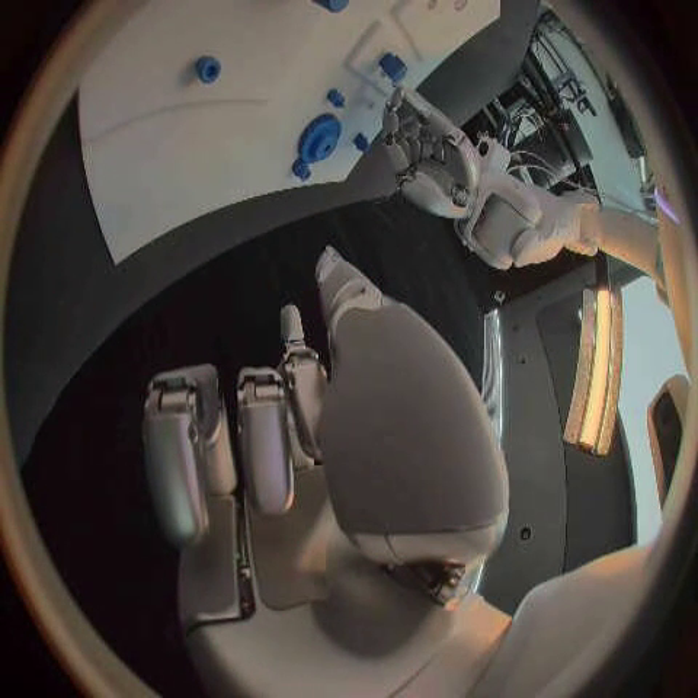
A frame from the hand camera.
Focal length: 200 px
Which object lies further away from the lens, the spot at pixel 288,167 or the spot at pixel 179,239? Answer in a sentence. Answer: Given the spot at pixel 288,167 and the spot at pixel 179,239, the farther one from the lens is the spot at pixel 288,167.
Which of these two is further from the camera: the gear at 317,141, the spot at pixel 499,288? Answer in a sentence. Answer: Of the pair the gear at 317,141 and the spot at pixel 499,288, the one farther out is the spot at pixel 499,288.
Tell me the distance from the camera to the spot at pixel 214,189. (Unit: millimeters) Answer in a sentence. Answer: The distance from the camera to the spot at pixel 214,189 is 154 mm.
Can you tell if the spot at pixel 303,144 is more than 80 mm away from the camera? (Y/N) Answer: Y
